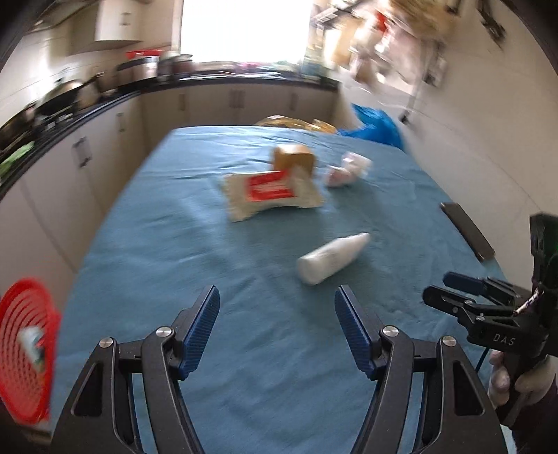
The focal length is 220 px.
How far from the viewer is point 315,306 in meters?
0.191

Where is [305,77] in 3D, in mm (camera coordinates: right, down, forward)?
(240, -1343, 1498)

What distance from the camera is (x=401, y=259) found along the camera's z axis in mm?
247

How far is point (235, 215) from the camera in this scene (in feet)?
0.857

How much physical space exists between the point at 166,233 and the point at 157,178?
0.142 metres

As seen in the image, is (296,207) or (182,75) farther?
(182,75)

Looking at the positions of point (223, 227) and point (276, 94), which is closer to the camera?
point (223, 227)

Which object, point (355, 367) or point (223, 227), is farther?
point (223, 227)

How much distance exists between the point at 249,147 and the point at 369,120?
2.288 ft

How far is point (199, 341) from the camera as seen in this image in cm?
7.9

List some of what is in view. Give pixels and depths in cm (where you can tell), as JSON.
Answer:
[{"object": "red mesh basket", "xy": [26, 349]}, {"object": "white plastic bottle", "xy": [331, 258], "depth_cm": 20.0}, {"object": "red label", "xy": [270, 194], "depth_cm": 27.1}, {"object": "crumpled white wad", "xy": [347, 169], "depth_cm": 33.7}, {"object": "tan cardboard box", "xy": [293, 159], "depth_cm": 28.7}]

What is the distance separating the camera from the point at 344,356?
15.7cm

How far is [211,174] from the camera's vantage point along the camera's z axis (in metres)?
0.333

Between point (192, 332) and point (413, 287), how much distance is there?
0.803ft

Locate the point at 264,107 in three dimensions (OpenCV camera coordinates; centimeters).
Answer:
(-9.6, -86.7, 131.3)

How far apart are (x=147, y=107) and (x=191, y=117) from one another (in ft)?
1.216

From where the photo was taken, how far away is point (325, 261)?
0.645 ft

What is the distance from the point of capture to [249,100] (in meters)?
1.266
